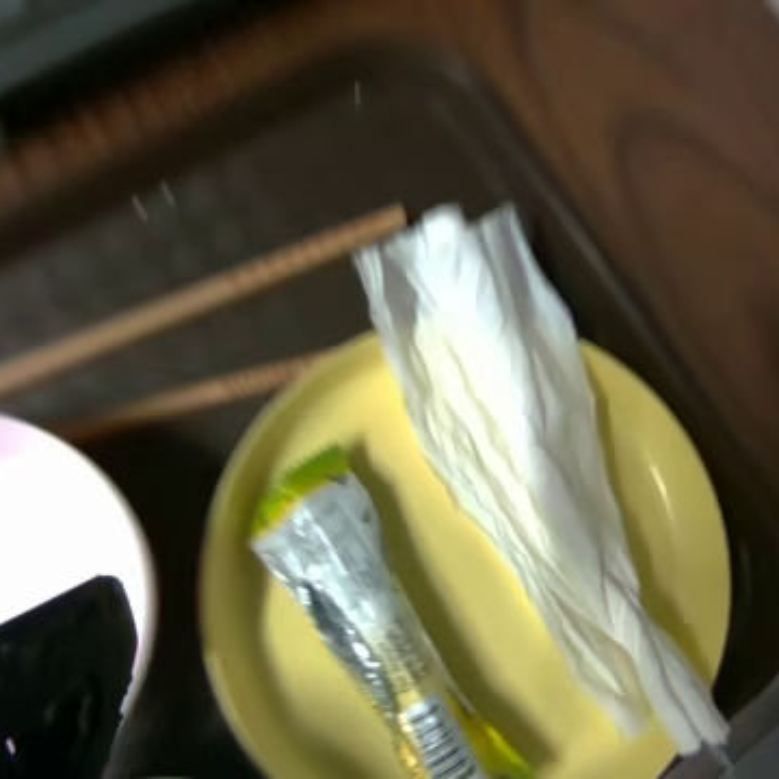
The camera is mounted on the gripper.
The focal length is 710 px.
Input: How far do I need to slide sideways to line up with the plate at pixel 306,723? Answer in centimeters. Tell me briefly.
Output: Looks like 5.8 cm left.
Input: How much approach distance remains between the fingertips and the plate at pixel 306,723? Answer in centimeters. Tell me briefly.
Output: 10.2 cm from the fingertips.
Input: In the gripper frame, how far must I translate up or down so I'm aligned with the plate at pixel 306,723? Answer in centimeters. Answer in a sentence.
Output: Offset is 13.8 cm down.
